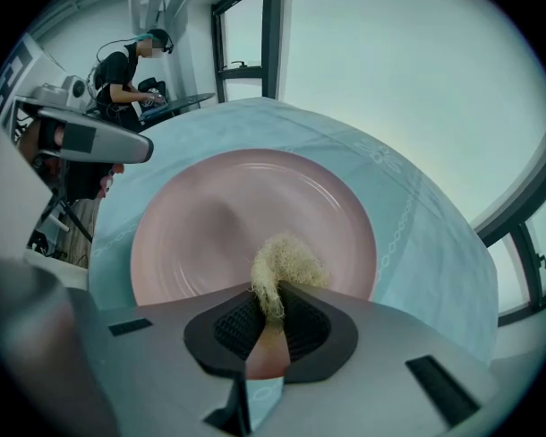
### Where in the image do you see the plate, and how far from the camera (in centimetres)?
(x=247, y=220), 16.7 centimeters

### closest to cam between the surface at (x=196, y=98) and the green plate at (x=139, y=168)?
I can't see the green plate here.

